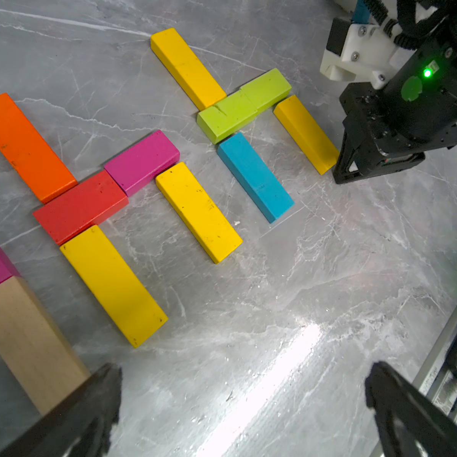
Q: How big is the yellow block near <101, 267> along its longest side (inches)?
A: Best guess, 3.6 inches.
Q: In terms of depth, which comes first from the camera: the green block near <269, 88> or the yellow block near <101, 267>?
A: I'd say the yellow block.
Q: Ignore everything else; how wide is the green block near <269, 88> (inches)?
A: About 1.3 inches.
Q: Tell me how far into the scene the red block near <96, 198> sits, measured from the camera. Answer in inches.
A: Depth: 8.1 inches.
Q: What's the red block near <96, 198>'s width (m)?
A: Approximately 0.032 meters.
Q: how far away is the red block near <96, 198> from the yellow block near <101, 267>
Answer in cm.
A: ~5.2 centimeters
